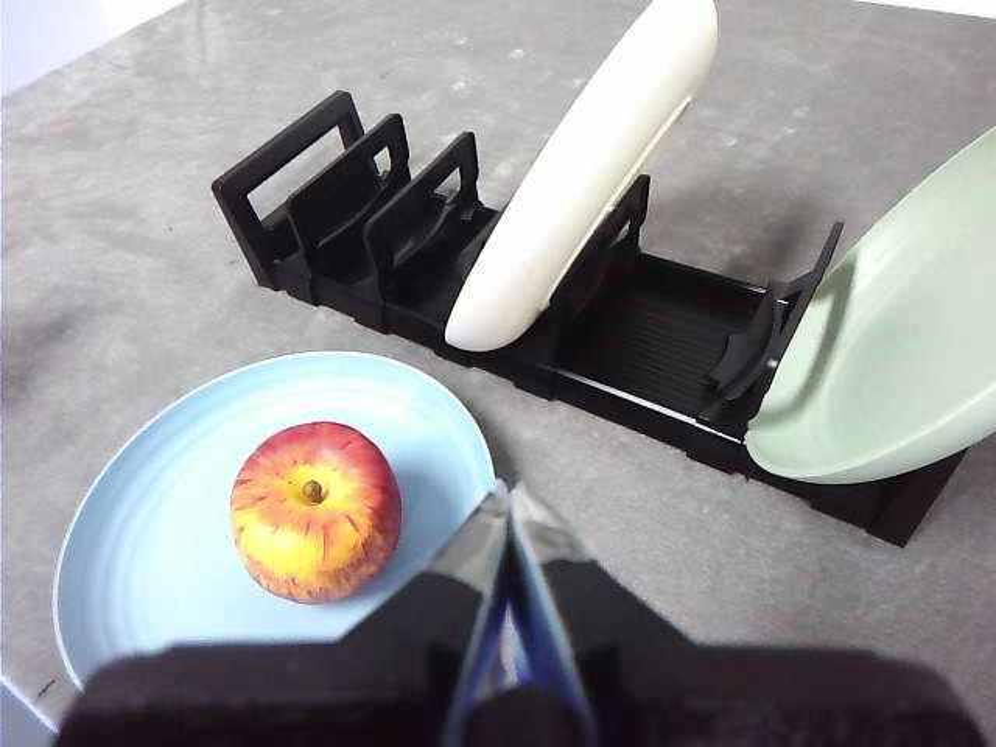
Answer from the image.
The width of the apple is 6.7 cm.
From where the picture was taken, the cream plate at (592,170) is about 25.0 cm away.
The green plate at (895,364) is at a depth of 30.9 cm.
